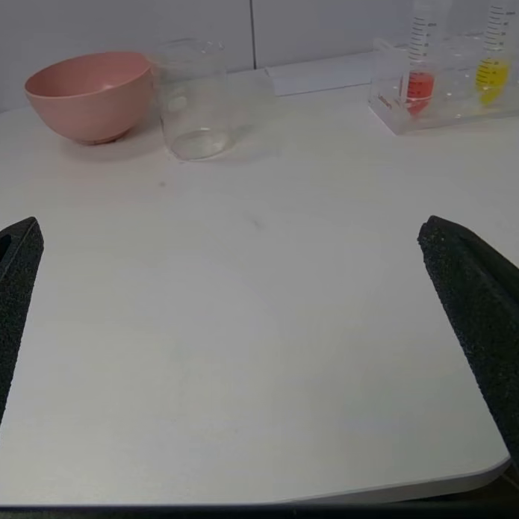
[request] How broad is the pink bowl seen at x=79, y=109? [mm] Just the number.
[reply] 129
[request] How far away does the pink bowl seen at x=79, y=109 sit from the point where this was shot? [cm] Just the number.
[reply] 50.1
